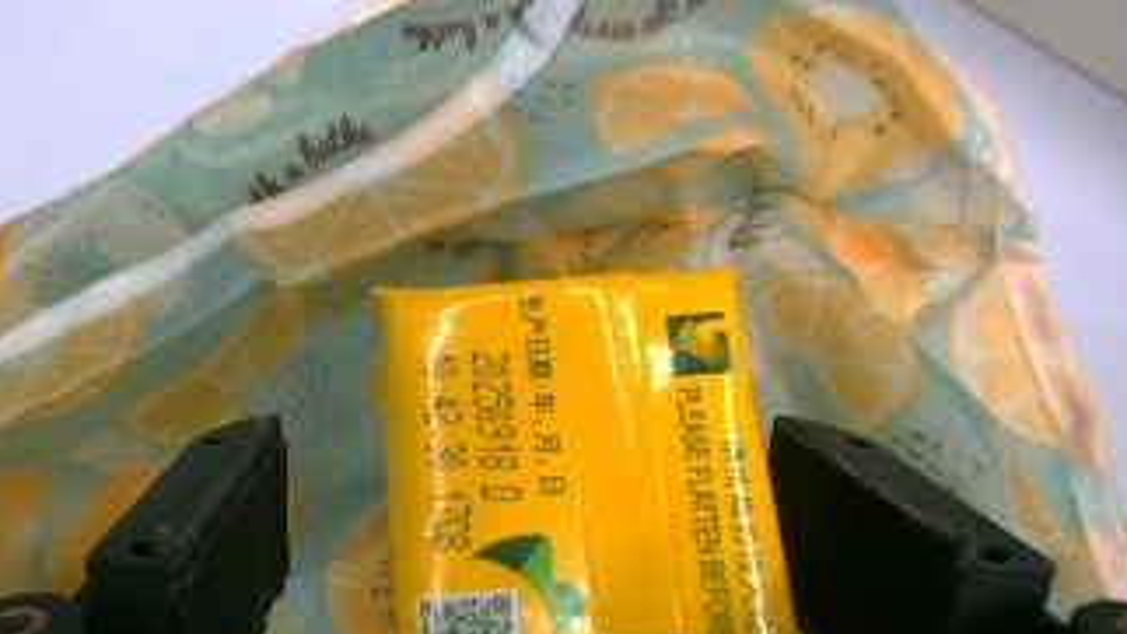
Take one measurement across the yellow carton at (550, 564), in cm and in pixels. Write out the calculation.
True size ≈ 3.8 cm
Opposite edges: (392, 573), (780, 552)
Size in pixels = √((780 − 392)² + (573 − 552)²) = 389 px
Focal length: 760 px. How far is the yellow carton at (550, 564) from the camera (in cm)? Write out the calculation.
Distance = focal length × true size ÷ size in pixels = 760 × 3.8 ÷ 389 = 7.4 cm
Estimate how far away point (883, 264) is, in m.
0.172
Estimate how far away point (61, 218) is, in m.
0.131
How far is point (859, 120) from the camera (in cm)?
16.0
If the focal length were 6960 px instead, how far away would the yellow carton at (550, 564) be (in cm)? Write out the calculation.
Distance = focal length × true size ÷ size in pixels = 6960 × 3.8 ÷ 389 = 68.0 cm
